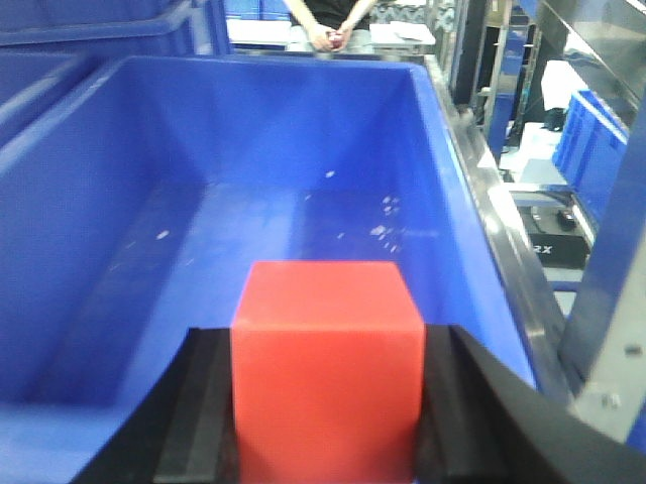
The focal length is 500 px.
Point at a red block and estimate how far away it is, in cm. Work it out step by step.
Location: (325, 364)
Edge pixels: (232, 372), (423, 372)
Apparent size = 423 - 232 = 191 px
Physical size ≈ 3.2 cm
Depth = focal length * physical size / apparent size = 500 * 3.2 / 191 = 8.4 cm
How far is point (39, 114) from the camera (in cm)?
48.6
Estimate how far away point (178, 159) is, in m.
0.644
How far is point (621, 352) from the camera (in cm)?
32.4
